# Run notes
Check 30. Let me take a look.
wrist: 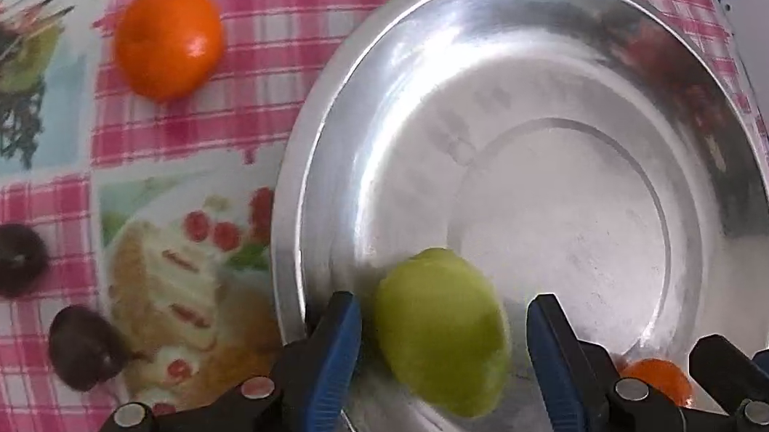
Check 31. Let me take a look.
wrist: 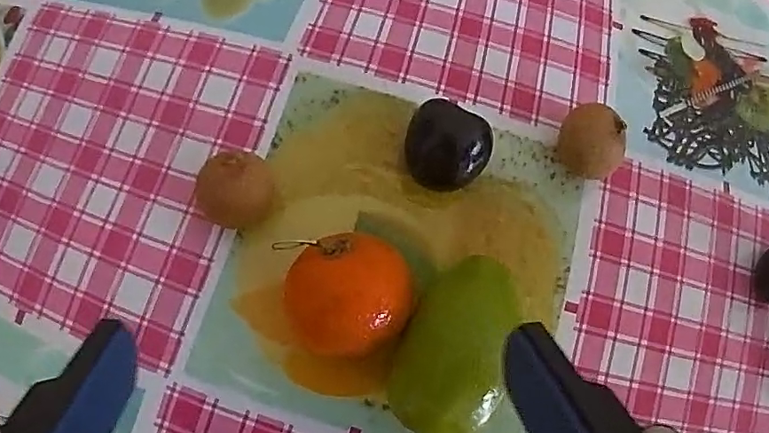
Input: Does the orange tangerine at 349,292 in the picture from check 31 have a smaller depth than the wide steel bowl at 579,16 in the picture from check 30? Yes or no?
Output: yes
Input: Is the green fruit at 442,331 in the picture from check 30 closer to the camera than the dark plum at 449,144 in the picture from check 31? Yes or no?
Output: yes
